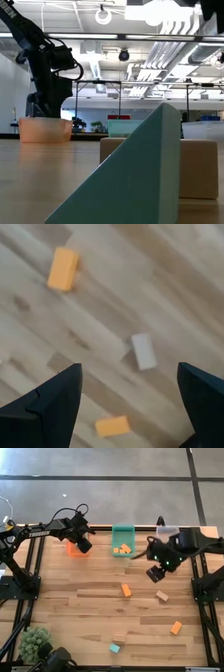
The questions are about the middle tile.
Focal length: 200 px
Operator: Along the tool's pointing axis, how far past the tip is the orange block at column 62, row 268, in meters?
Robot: It's 0.229 meters.
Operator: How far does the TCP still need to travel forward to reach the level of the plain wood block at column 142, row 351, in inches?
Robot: Looks like 8.6 inches.
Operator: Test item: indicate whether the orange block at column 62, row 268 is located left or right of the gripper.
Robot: Looks like left.
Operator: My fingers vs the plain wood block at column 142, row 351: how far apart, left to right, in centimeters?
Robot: 4.0 centimeters to the right, roughly.
